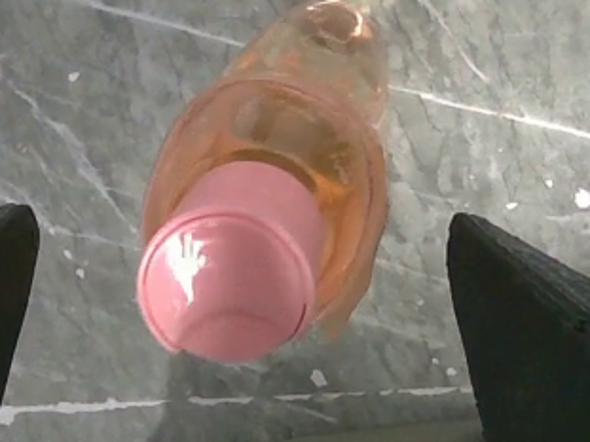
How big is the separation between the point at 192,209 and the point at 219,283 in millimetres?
13

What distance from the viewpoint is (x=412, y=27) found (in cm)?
30.4

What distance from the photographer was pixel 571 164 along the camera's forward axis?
12.42 inches

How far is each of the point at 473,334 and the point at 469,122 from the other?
0.191 meters

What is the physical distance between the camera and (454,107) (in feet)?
1.025

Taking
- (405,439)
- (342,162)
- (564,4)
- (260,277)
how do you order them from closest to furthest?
(260,277) < (342,162) < (564,4) < (405,439)

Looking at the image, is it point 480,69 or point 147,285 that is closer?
point 147,285

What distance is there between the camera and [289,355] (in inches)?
13.95

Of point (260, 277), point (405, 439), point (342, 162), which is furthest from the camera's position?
point (405, 439)

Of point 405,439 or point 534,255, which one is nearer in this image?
point 534,255

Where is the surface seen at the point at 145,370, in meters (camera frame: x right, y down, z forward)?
(-0.072, 0.071, 0.364)

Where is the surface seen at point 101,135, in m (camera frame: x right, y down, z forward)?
(-0.087, -0.039, 0.330)

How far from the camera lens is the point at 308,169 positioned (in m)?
0.143

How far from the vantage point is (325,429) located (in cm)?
36.4

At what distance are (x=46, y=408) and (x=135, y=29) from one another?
7.69 inches

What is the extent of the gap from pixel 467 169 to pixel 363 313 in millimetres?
80

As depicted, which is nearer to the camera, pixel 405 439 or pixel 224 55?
pixel 224 55

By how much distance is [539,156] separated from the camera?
316 mm

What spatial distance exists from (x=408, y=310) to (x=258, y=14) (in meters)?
0.147

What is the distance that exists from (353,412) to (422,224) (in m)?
0.097

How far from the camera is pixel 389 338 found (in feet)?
1.139

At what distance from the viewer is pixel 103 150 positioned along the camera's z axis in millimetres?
332

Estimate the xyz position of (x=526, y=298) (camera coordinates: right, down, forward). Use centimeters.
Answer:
(3.5, 1.1, 11.6)
